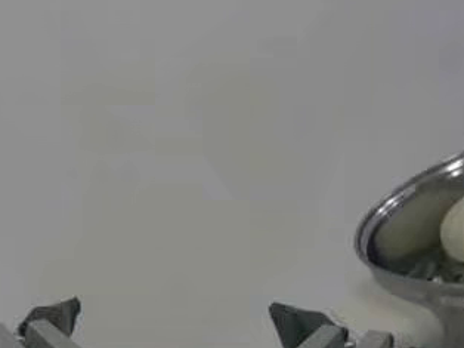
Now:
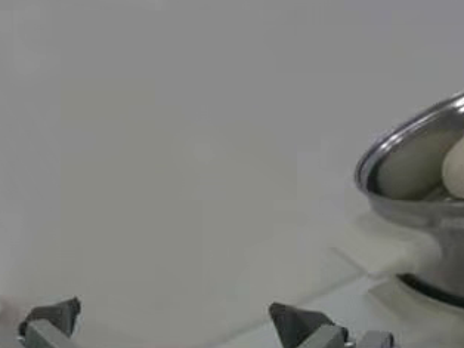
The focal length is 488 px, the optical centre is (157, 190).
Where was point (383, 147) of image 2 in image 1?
[380, 211]
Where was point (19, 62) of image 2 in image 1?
[25, 118]
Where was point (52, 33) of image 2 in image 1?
[57, 90]
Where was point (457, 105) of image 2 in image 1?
[450, 169]
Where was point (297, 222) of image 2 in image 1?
[298, 274]
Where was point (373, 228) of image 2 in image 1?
[374, 298]
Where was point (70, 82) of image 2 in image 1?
[74, 137]
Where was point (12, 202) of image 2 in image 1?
[16, 254]
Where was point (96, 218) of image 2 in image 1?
[99, 270]
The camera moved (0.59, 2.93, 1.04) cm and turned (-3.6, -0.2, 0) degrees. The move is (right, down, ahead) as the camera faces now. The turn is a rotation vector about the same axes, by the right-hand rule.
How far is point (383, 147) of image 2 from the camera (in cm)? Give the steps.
In image 1: (380, 211)
Lens distortion: small
With the camera's turn undone = (380, 211) rotated by (3.6, 0.2, 0) degrees = (382, 180)
Parallax in y = 180 − 147 = 33 px
Pixels from centre = 180 − 190 = -10 px
Depth = (focal length × move down − pixels from centre × move ahead) ÷ parallax = (488 × 2.93 − (-10) × 1.04) ÷ 33 = (1429.84 − (-10.4)) ÷ 33 = 1440.24 ÷ 33 = 43.6 cm
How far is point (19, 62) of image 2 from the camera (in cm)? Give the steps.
In image 1: (25, 118)
Lens distortion: small
With the camera's turn undone = (25, 118) rotated by (3.6, 0.2, 0) degrees = (25, 86)
Parallax in y = 86 − 62 = 24 px
Pixels from centre = 86 − 190 = -104 px
Depth = (focal length × move down − pixels from centre × move ahead) ÷ parallax = (488 × 2.93 − (-104) × 1.04) ÷ 24 = (1429.84 − (-108.16)) ÷ 24 = 1538 ÷ 24 = 64.1 cm
